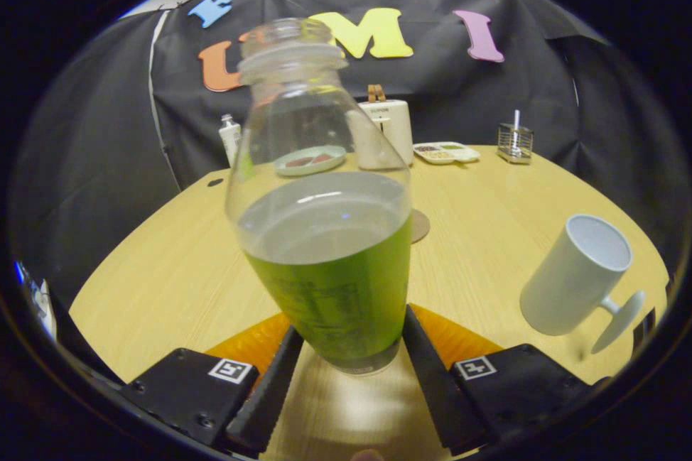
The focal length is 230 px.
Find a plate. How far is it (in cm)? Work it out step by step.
Position in the image: (307, 155)
Endpoints: (274, 167), (345, 153)
Size in pixels = √((345 − 274)² + (167 − 153)²) = 72 px
Physical size ≈ 2.0 cm
Depth = focal length × physical size / size in pixels = 230 × 2.0 / 72 = 6.4 cm
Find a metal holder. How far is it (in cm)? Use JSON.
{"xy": [515, 138], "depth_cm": 42.5}
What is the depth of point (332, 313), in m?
0.076
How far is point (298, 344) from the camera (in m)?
0.109
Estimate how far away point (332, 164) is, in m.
0.062
